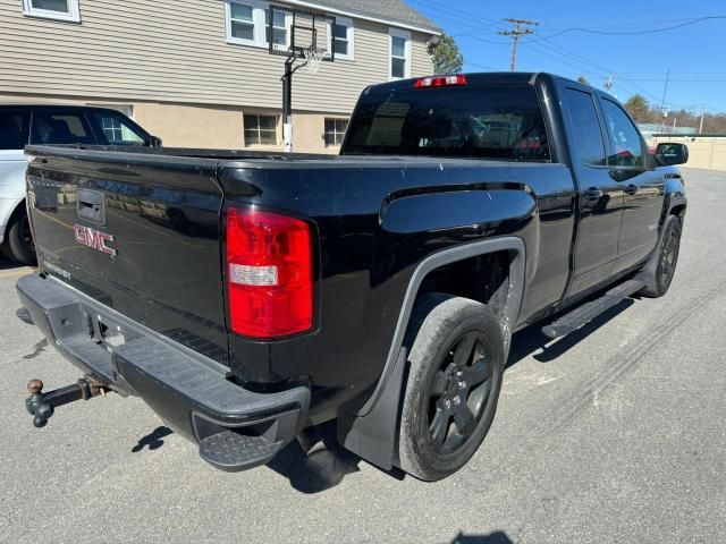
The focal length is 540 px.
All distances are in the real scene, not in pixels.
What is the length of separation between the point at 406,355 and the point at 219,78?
13730 mm

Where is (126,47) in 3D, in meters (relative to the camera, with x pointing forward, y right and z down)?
(12.59, -5.53, -5.26)

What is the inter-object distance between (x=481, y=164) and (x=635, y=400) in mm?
1985

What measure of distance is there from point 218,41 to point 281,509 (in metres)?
14.0

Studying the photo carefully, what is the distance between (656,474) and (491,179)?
67.1 inches

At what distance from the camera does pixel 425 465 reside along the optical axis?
8.07 ft

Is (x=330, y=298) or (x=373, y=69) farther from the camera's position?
(x=373, y=69)

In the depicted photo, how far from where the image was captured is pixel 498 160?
3.45 m

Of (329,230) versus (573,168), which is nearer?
(329,230)

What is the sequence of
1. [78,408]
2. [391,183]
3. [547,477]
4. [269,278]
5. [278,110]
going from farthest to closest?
1. [278,110]
2. [78,408]
3. [547,477]
4. [391,183]
5. [269,278]

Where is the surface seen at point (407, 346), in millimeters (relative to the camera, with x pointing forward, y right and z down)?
(2391, 199, 330)

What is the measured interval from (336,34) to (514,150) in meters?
14.3

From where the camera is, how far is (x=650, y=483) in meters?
2.64

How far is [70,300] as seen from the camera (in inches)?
107

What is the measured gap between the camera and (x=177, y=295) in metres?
2.09

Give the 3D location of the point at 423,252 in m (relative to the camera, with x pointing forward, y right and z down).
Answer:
(2.23, 0.25, -0.08)

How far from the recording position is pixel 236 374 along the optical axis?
6.28ft

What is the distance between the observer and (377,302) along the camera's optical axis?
2070mm

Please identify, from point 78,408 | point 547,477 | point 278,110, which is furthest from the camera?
point 278,110

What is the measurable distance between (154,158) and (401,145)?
243cm

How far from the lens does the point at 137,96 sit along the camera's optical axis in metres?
12.9

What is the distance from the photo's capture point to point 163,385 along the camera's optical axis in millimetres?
1918

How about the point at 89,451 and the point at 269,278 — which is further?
the point at 89,451
